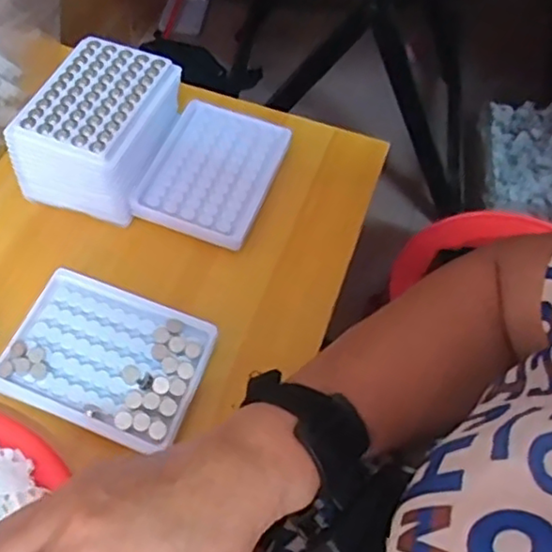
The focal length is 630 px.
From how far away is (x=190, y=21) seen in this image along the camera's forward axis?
132.9 centimetres

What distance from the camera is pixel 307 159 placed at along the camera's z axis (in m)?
0.57

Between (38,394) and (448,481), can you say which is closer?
(448,481)

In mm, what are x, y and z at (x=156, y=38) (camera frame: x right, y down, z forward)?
(-261, -522, 1319)

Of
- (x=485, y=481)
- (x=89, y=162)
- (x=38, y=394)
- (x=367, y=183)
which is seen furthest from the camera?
(x=367, y=183)

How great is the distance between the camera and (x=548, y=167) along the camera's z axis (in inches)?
42.68

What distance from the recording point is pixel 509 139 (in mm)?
1150

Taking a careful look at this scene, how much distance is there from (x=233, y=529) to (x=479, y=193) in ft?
3.42

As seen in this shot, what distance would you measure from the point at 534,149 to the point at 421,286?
32.58 inches

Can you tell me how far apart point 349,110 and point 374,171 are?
0.69 meters

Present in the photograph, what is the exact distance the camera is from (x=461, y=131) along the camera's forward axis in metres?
1.22

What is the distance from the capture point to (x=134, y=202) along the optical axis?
1.610ft

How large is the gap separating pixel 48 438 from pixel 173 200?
204 mm

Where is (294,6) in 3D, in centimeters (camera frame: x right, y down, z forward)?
(4.0, -60.6, 138.5)

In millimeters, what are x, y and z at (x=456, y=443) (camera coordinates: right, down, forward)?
(70, 65, 269)

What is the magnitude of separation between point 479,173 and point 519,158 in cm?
10.3

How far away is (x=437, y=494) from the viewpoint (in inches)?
10.02

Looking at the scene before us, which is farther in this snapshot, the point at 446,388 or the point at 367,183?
the point at 367,183

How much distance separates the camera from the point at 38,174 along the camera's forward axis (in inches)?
18.89

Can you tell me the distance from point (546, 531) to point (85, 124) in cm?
38.6

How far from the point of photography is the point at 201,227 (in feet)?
1.62

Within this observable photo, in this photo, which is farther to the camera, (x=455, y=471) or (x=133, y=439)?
(x=133, y=439)

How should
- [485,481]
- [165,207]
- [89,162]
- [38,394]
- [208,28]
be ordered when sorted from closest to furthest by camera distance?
1. [485,481]
2. [38,394]
3. [89,162]
4. [165,207]
5. [208,28]
